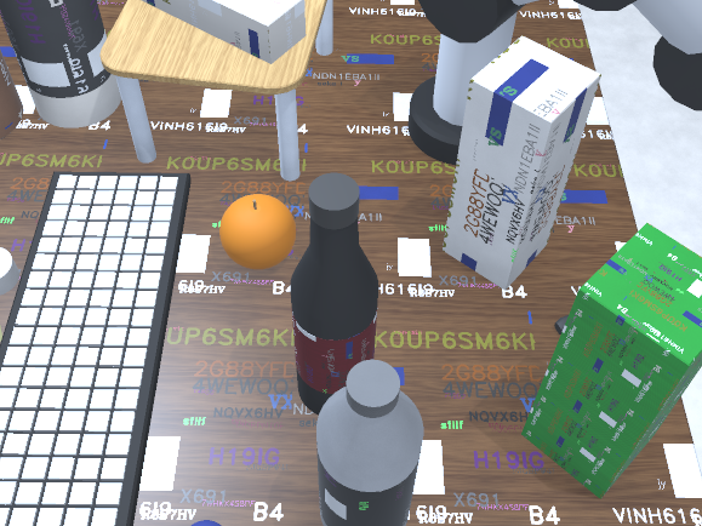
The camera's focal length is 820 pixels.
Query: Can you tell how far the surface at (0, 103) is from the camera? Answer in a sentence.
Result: From the lens, the surface at (0, 103) is about 802 millimetres away.
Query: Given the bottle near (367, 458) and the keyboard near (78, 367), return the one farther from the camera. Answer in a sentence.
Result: Given the bottle near (367, 458) and the keyboard near (78, 367), the farther one from the lens is the keyboard.
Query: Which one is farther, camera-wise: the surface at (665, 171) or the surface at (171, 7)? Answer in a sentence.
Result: Measured from the camera, the farther of the surface at (665, 171) and the surface at (171, 7) is the surface at (665, 171).
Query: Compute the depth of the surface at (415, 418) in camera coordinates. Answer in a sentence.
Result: The scene depth at the surface at (415, 418) is 493 millimetres.
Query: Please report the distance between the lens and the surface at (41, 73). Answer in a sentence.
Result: In this image, the depth of the surface at (41, 73) is roughly 789 millimetres.
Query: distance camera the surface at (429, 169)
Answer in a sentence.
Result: The estimated depth of the surface at (429, 169) from the camera is 815 millimetres.
